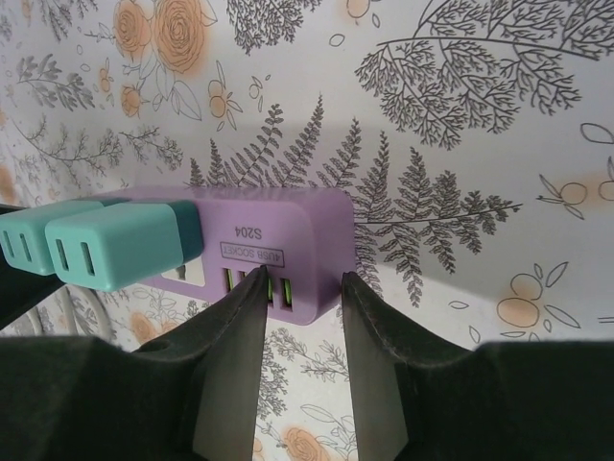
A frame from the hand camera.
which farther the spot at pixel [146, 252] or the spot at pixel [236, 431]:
The spot at pixel [146, 252]
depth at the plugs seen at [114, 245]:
0.131 m
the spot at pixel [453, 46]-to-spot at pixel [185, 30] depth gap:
0.062 m
